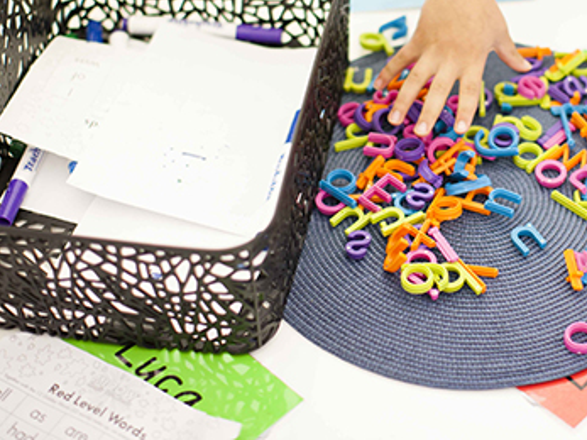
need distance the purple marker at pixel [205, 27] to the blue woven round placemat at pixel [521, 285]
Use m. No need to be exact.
0.36 metres
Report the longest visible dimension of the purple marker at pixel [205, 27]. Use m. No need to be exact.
0.14 metres
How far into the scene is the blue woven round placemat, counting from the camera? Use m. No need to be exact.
0.90 metres
